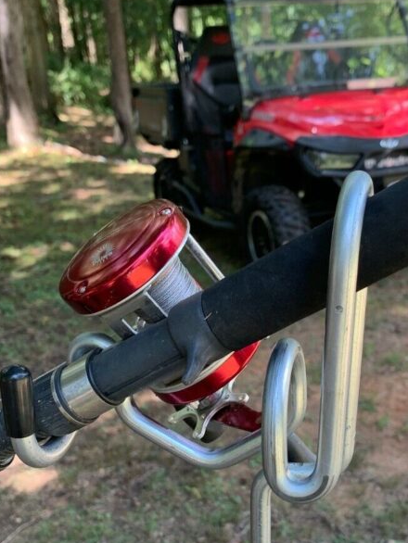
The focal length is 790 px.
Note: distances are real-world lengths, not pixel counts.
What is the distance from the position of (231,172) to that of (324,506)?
333 centimetres

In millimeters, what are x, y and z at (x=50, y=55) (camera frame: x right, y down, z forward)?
(-3669, -5173, 20102)

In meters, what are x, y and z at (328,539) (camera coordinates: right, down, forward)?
(0.45, 0.96, 2.72)

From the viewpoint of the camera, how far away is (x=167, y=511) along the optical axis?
9.72 feet

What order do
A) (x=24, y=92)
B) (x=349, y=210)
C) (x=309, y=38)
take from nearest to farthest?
(x=349, y=210) → (x=309, y=38) → (x=24, y=92)

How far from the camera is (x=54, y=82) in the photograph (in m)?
19.2

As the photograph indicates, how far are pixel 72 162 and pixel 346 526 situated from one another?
8423 mm

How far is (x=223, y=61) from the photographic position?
6.18m

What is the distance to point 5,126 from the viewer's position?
13.7 meters

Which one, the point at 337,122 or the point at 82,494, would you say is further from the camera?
the point at 337,122

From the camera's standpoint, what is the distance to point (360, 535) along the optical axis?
273 centimetres

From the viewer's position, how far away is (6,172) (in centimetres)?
1029

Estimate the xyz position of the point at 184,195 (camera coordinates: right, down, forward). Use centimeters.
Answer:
(-16, -61, 664)

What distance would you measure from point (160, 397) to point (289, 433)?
0.54 ft

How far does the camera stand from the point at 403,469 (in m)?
3.10

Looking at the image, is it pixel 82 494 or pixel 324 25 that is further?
pixel 324 25

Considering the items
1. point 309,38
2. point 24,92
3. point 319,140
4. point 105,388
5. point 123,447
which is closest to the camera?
point 105,388

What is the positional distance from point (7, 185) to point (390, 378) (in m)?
6.61

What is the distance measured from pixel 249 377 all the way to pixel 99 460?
967 millimetres

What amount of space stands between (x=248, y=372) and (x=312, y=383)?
16.6 inches

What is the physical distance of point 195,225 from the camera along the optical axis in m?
6.78

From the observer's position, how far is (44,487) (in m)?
3.21

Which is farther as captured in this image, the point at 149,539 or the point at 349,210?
the point at 149,539
